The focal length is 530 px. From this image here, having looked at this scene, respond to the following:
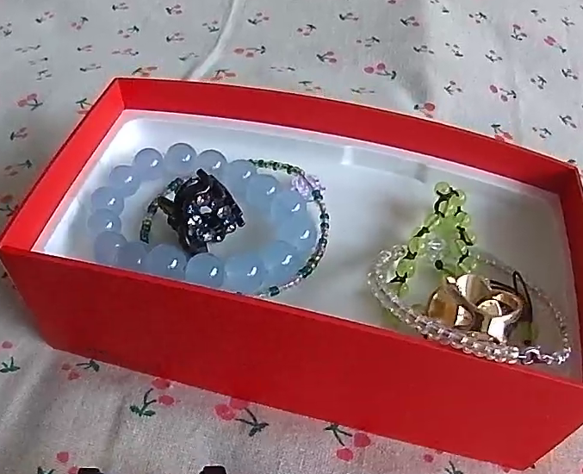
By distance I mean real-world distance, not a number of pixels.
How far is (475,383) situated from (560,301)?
0.051 m

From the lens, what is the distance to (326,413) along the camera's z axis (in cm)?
15.8

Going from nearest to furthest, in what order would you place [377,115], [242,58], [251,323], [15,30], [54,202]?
1. [251,323]
2. [54,202]
3. [377,115]
4. [242,58]
5. [15,30]

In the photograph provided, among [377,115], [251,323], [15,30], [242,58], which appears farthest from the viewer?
[15,30]

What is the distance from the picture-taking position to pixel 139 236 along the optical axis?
0.543 feet

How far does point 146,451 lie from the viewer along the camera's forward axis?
0.488 feet

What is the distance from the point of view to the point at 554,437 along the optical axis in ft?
0.447

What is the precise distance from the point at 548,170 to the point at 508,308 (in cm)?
7.4

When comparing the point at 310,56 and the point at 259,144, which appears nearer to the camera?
the point at 259,144

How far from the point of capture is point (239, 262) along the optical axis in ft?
0.499

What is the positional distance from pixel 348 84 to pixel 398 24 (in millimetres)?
78

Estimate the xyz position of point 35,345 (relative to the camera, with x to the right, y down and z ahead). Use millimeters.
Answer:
(-91, 37, 170)

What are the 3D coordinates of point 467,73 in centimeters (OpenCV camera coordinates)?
(11.1, -10.2, 30.5)

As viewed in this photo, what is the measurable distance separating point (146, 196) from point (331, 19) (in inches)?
8.59

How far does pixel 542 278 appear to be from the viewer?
0.531ft

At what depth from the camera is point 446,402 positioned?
13.7 centimetres

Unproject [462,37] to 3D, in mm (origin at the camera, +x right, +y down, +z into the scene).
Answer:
(119, -134, 325)

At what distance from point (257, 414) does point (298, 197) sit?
0.070m

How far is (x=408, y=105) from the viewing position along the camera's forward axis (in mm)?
279

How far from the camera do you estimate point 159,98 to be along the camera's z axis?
19.6 cm

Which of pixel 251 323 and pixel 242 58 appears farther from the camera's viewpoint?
pixel 242 58

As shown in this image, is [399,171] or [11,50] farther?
[11,50]

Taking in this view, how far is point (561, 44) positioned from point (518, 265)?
10.26 inches
